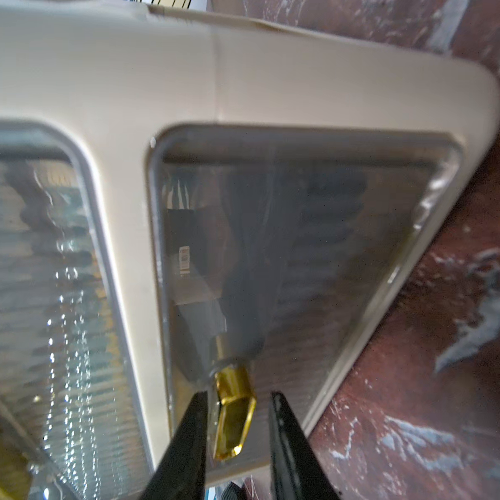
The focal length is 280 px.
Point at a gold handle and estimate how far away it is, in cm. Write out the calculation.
Position in the image: (233, 416)
Edge pixels: (217, 412), (253, 412)
Apparent size = 253 - 217 = 36 px
Actual size: about 1.2 cm
Distance from the camera = focal length * actual size / apparent size = 280 * 1.2 / 36 = 9.3 cm
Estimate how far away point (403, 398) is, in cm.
10.1
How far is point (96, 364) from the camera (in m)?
0.081
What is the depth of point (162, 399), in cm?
9.3
